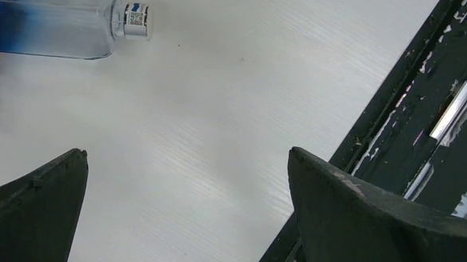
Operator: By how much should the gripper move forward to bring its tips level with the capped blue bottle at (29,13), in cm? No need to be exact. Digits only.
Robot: 17
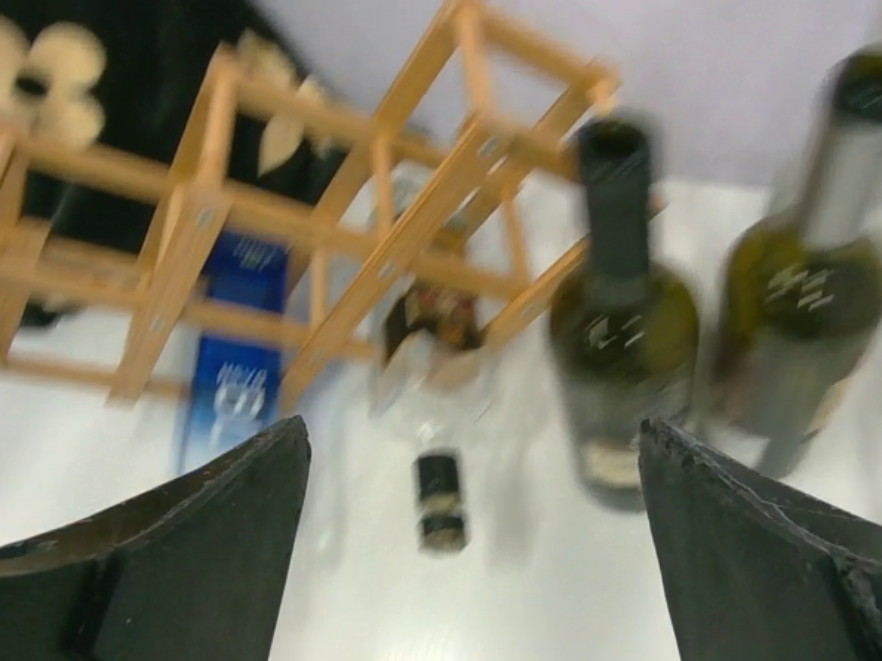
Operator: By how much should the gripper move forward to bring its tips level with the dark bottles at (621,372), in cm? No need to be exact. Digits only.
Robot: 9
